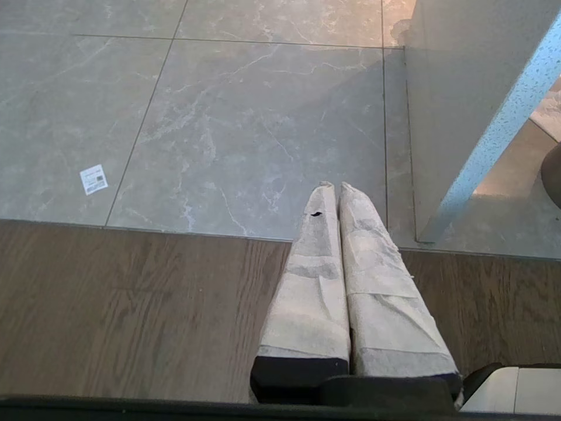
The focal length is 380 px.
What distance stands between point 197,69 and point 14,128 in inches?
19.30

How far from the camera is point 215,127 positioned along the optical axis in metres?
0.970

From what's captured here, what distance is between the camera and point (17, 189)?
35.78 inches

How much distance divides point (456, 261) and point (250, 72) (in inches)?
28.56

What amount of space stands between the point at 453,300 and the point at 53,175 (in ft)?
3.073

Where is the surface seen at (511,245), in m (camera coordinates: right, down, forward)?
(0.489, 0.075, 0.773)

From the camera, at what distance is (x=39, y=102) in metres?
1.041

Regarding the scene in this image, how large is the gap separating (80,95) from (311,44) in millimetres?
651

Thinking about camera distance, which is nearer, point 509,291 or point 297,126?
point 509,291

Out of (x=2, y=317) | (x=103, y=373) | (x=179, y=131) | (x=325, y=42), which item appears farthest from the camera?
(x=325, y=42)

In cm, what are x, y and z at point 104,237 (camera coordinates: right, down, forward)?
(-37.8, 5.9, 83.7)

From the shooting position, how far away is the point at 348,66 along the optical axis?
1052 mm

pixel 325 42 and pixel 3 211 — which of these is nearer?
pixel 3 211

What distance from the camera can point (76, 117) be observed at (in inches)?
39.64

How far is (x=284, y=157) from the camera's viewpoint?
91.4cm

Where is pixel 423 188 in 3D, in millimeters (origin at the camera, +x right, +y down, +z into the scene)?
(291, -44, 755)

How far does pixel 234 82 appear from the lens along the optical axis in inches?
41.08

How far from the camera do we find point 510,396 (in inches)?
16.80

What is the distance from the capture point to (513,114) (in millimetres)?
444

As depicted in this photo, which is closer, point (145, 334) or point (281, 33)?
point (145, 334)

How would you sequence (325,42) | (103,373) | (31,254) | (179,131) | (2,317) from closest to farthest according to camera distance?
(103,373) → (2,317) → (31,254) → (179,131) → (325,42)

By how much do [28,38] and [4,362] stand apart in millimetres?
941

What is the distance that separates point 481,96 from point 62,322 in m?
0.832
